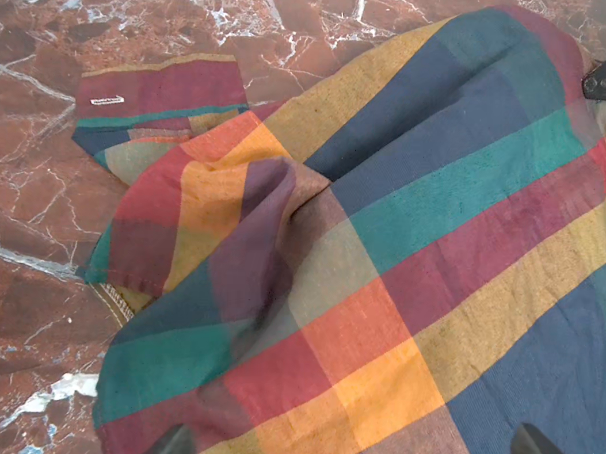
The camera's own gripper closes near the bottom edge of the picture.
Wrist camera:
Distance from the fingertips to the cuff located at (162, 93): 27.3 cm.
